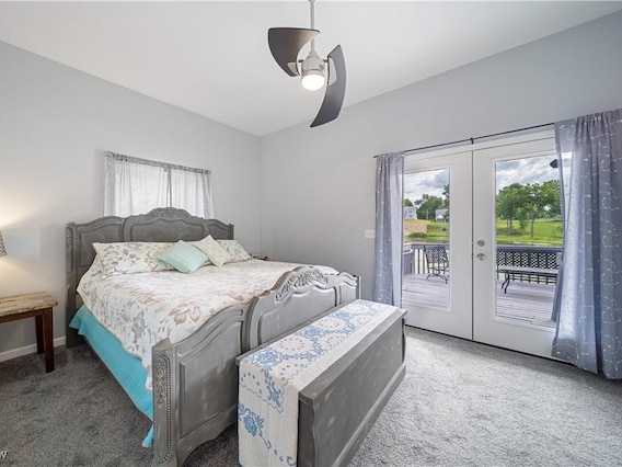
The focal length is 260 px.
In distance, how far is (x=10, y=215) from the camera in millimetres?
2370

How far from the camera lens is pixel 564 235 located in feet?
8.13

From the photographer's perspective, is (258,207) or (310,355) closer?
(310,355)

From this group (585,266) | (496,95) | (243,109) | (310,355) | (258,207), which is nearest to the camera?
(310,355)

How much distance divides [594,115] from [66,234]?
506 cm

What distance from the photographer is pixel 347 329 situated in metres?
1.86

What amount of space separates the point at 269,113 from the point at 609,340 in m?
4.35

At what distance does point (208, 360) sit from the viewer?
1.39 m

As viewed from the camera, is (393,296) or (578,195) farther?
(393,296)

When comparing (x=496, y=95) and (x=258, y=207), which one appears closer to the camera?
(x=496, y=95)

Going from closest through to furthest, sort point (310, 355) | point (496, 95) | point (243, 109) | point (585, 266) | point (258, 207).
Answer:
1. point (310, 355)
2. point (585, 266)
3. point (496, 95)
4. point (243, 109)
5. point (258, 207)

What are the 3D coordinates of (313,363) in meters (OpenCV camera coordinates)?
(0.01, 0.69, 1.40)

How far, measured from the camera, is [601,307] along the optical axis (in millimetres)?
2272

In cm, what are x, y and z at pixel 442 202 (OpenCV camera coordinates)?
(153, -37, 320)

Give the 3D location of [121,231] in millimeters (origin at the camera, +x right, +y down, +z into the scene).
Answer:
(-2271, -19, 3022)

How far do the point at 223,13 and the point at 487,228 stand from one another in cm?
319

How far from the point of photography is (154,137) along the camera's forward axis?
3.40 m

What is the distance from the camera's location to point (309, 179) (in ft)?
14.0

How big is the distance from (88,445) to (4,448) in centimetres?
46

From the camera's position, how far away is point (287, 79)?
10.1ft

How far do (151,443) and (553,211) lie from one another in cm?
359

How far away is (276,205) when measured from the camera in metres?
4.72

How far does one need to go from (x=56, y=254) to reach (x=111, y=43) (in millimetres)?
2187
